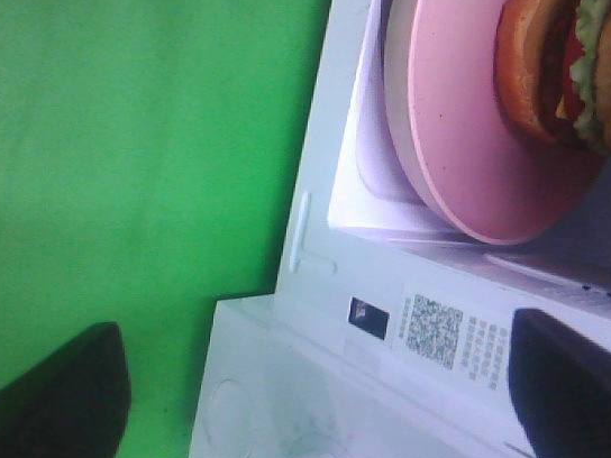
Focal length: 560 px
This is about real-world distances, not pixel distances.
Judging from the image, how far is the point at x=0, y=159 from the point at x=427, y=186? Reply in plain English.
The point at x=0, y=159 and the point at x=427, y=186 are 6.7 inches apart.
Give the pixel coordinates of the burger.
x=580, y=49
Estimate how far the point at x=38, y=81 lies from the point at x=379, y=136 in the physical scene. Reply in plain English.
distance from the point at x=379, y=136 to the point at x=38, y=81 is roughly 5.8 inches
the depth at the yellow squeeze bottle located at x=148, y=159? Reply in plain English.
This image doesn't seem to have a yellow squeeze bottle in it.
